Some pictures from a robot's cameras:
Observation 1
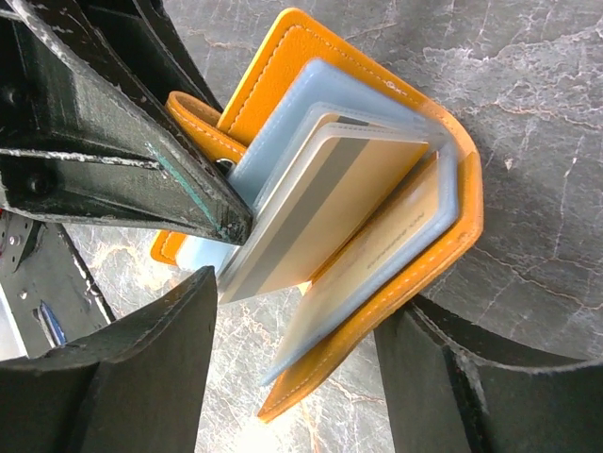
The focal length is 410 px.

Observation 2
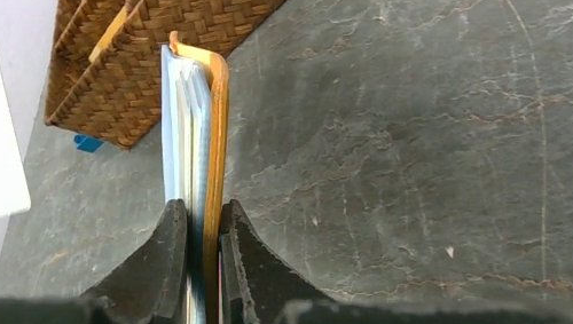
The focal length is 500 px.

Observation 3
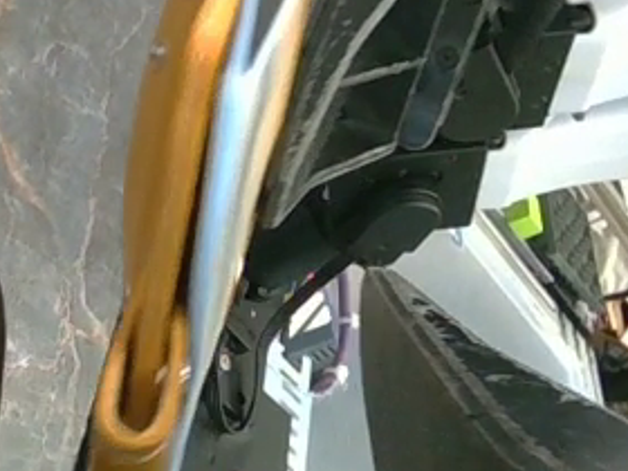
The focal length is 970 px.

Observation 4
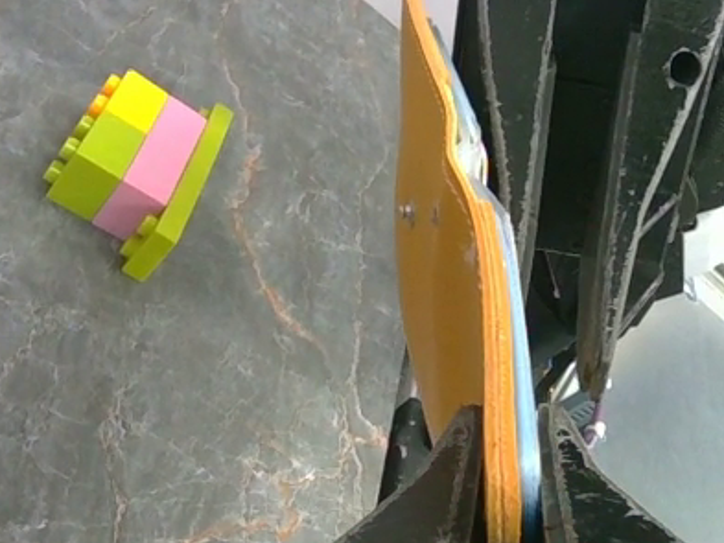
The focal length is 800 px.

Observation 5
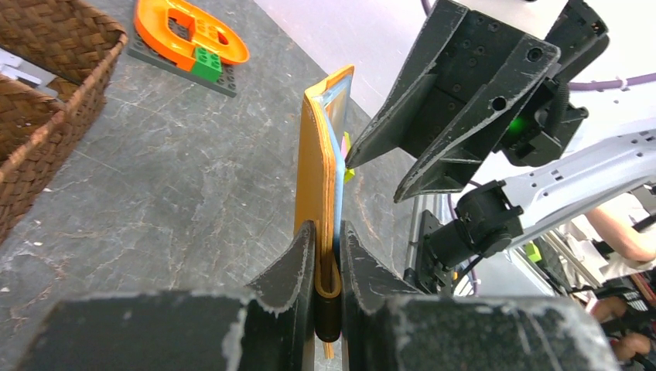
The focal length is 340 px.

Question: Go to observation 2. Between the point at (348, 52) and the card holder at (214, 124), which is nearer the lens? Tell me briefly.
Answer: The closer one is the card holder at (214, 124).

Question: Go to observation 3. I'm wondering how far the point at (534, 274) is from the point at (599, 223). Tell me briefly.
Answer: Roughly 443 mm.

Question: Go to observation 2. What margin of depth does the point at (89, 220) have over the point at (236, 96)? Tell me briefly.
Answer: Depth difference is 136 mm.

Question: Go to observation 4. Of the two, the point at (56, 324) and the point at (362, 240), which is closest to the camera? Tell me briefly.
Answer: I'd say the point at (56, 324).

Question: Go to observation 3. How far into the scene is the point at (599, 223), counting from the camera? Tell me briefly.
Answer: 1390 mm from the camera.

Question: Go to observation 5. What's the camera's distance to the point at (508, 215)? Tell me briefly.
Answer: Around 444 mm.

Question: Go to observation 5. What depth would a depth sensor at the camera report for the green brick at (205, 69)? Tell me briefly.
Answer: Looks like 398 mm.

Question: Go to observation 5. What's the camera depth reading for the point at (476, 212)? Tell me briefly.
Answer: Estimated at 472 mm.

